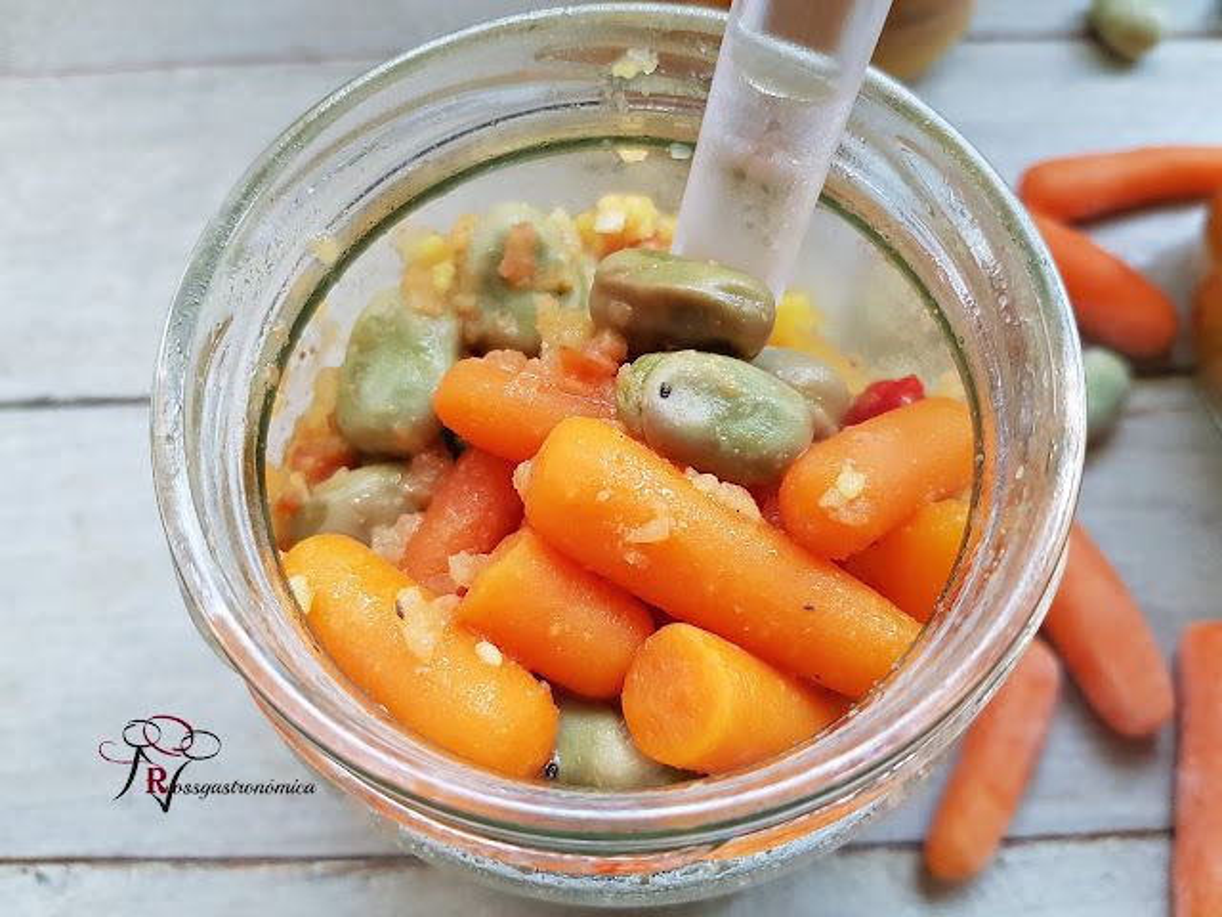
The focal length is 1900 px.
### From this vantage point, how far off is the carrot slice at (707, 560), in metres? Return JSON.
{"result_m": 0.198}

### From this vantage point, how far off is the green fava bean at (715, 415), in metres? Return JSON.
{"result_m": 0.201}

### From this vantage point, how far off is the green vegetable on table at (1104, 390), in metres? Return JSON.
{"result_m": 0.281}

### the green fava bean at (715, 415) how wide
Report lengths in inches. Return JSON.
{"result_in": 0.5}

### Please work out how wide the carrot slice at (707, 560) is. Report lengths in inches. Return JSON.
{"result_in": 0.5}

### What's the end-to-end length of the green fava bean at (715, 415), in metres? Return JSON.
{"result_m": 0.021}

